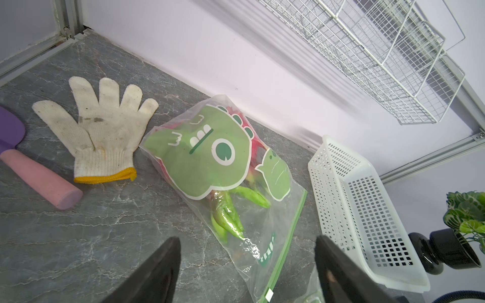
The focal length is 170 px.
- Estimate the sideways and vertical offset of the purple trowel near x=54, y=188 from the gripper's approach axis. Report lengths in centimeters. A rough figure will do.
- Move the gripper 22 centimeters left and 4 centimeters down.
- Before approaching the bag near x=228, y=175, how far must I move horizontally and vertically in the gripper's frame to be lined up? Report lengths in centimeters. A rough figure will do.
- The in-plane displacement from the gripper axis to the bag near x=228, y=175 amounts to 3 centimeters left and 7 centimeters down.
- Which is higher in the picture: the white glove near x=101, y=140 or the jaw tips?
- The white glove near x=101, y=140 is higher in the picture.
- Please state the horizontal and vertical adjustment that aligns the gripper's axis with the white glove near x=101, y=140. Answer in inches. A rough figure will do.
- The alignment correction needed for the white glove near x=101, y=140 in the gripper frame is 9 inches left and 1 inch down.
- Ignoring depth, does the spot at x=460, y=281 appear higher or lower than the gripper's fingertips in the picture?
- The spot at x=460, y=281 is lower in the picture.
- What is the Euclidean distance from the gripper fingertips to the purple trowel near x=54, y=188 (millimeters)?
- About 248 millimeters from the purple trowel near x=54, y=188.
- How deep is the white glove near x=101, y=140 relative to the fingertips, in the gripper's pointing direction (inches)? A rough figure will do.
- Around 7 inches to go.
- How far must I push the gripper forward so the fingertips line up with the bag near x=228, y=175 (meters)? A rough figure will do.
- Roughly 0.17 meters ahead of the tips.
